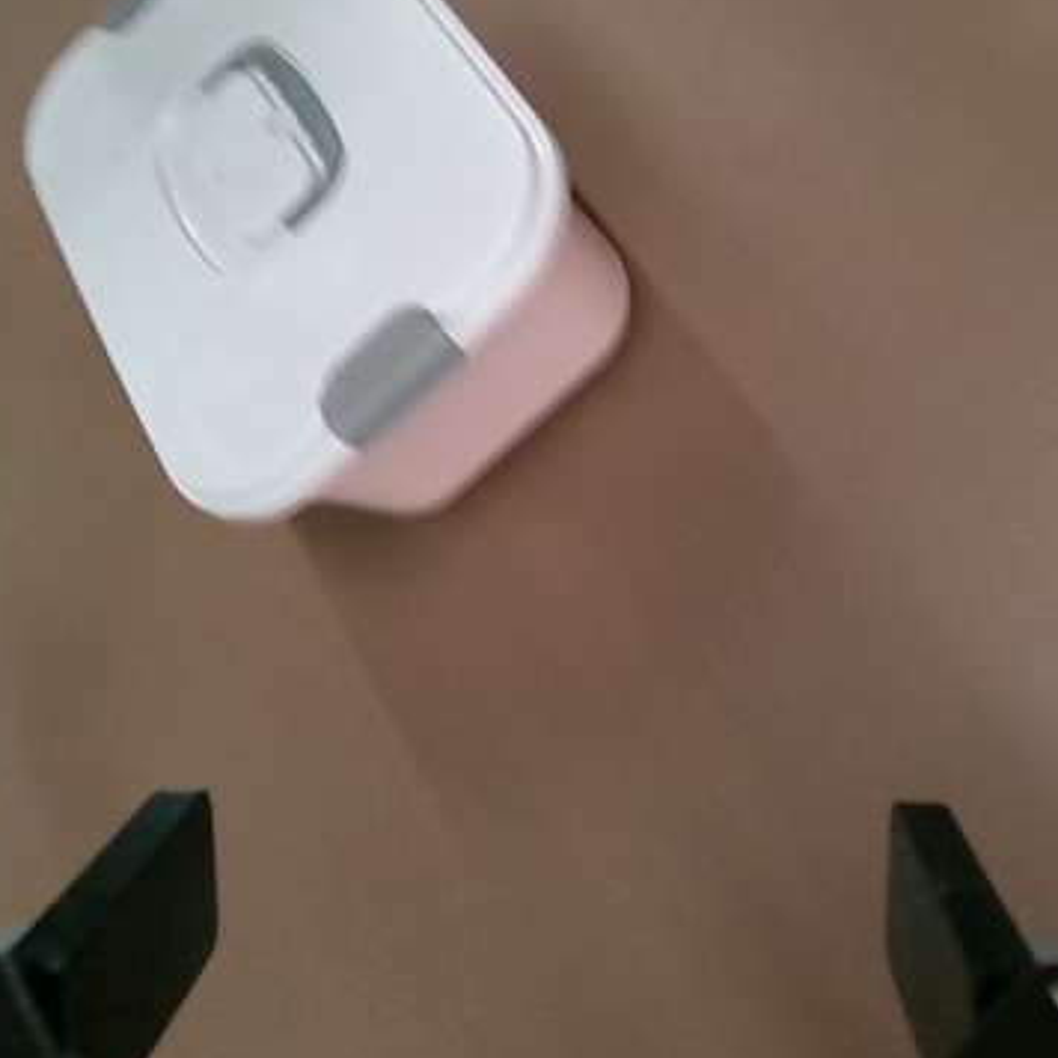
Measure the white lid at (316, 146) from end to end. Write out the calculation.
Real size ≈ 23.4 cm
Edges: (105, 342), (457, 18)
Size in the image = sqrt((457 - 105)^2 + (342 - 18)^2) = 478 px
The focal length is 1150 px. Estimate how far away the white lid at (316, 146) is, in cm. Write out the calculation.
Distance from the camera = focal length * real size / size in the image = 1150 * 23.4 / 478 = 56.3 cm
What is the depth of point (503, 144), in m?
0.498
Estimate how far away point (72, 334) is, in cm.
81.8
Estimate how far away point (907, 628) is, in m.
0.529
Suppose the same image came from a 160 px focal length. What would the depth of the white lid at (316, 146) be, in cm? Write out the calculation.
Distance from the camera = focal length * real size / size in the image = 160 * 23.4 / 478 = 7.8 cm
